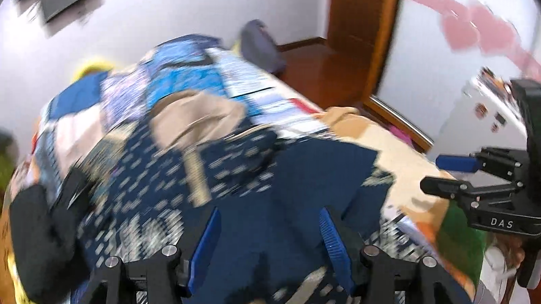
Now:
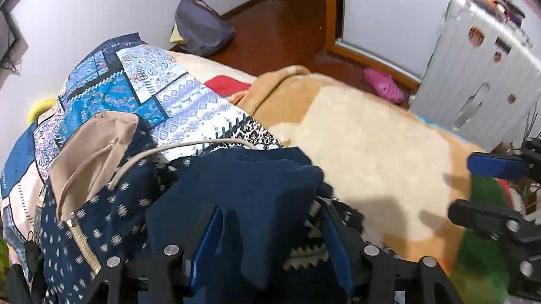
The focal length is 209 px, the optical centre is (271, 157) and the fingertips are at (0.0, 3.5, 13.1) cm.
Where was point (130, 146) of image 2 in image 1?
[239, 121]
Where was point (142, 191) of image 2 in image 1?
[268, 146]
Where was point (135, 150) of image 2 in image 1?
[244, 125]
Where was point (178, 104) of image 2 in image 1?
[269, 107]
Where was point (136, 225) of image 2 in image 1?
[259, 165]
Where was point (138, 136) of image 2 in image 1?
[246, 116]
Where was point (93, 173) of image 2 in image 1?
[205, 127]
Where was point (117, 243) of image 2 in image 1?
[237, 173]
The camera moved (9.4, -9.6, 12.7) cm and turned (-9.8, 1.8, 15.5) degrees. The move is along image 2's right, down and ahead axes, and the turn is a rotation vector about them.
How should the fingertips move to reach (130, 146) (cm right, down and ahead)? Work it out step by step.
In image 1: (239, 121)
Lens distortion: too large to triangulate
Estimated depth ~ 22.6 cm
Right of the camera ~ -18.3 cm
Down from the camera ~ -1.5 cm
From the fingertips = (right, down, depth) - fingertips = (-18.3, -1.5, 22.6) - (0.0, 3.5, 13.1) = (-18.3, -5.0, 9.5) cm
Between the fingers? no
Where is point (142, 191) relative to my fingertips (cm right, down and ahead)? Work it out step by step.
In image 1: (268, 146)
Lens distortion: too large to triangulate
Estimated depth ~ 16.4 cm
Right of the camera ~ -11.8 cm
Down from the camera ~ 3.2 cm
From the fingertips = (right, down, depth) - fingertips = (-11.8, 3.2, 16.4) - (0.0, 3.5, 13.1) = (-11.8, -0.3, 3.3) cm
Between the fingers? no
